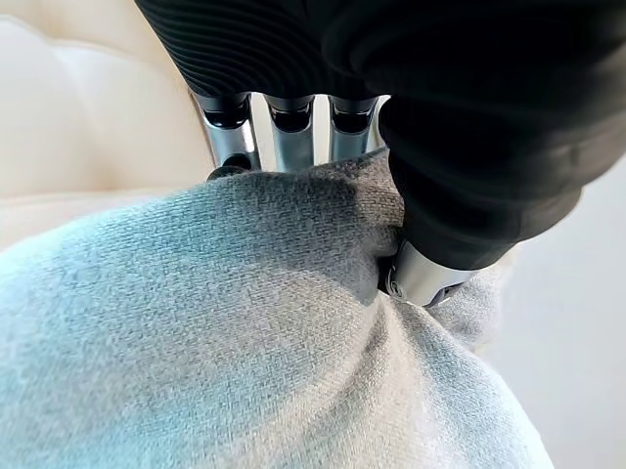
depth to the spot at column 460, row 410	11.3 centimeters
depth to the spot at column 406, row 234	7.4 centimeters
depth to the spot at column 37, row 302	8.4 centimeters
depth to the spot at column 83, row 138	38.3 centimeters
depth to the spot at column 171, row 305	8.5 centimeters
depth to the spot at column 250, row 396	8.8 centimeters
